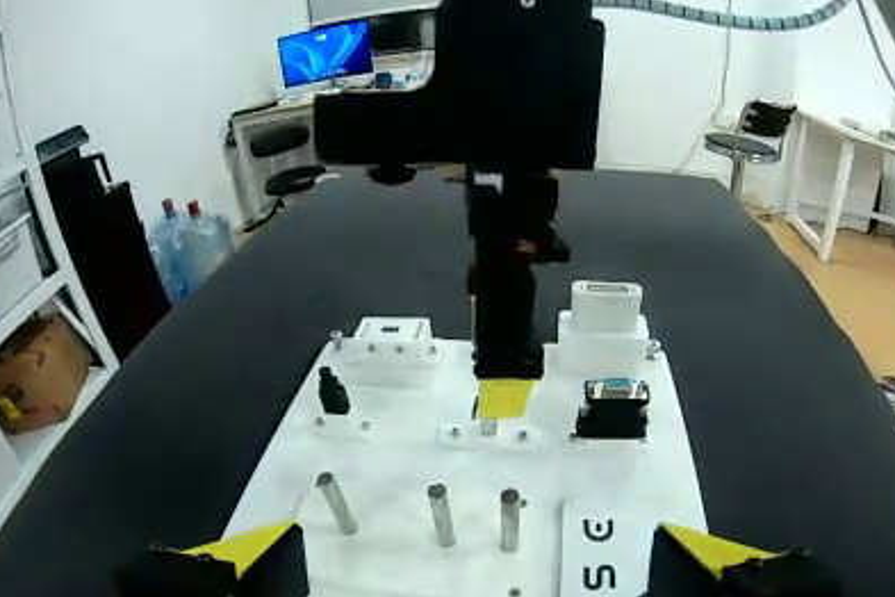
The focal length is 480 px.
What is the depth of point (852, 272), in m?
2.042
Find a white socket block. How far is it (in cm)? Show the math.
Position in the image: (606, 308)
Edges: (572, 306), (641, 306)
Size in pixels = 641 - 572 = 69 px
True size ~ 4.4 cm
Distance = focal length * true size / size in pixels = 480 * 4.4 / 69 = 30.6 cm
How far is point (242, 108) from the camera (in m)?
2.320
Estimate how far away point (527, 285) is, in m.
0.184
